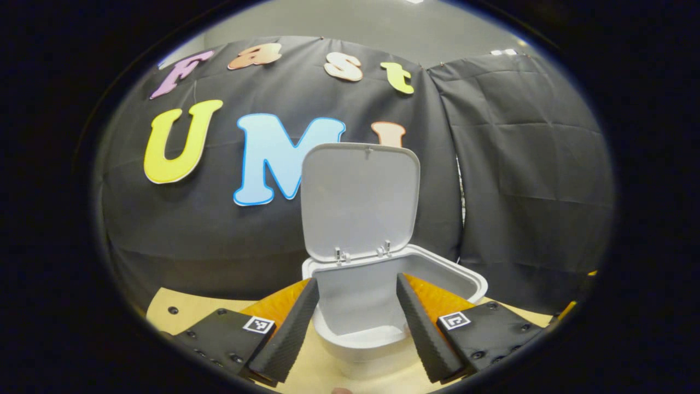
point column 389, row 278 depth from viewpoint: 0.293 meters
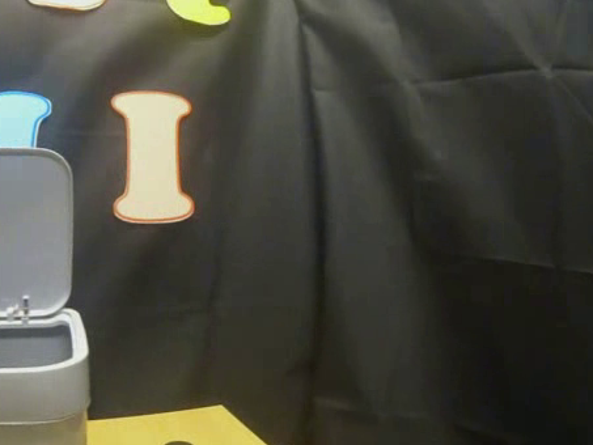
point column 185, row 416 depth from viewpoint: 0.744 meters
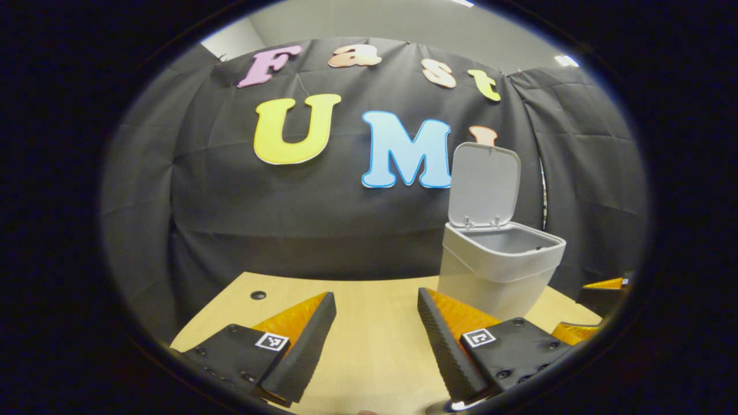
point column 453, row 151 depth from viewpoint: 0.681 meters
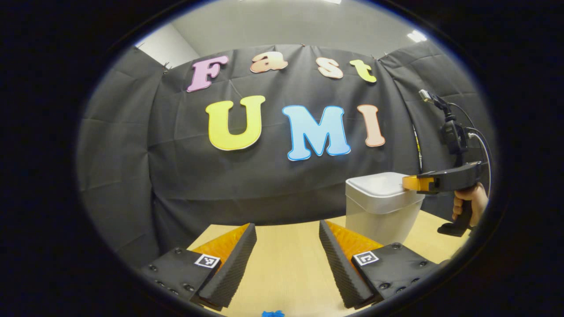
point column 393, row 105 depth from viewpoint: 0.773 meters
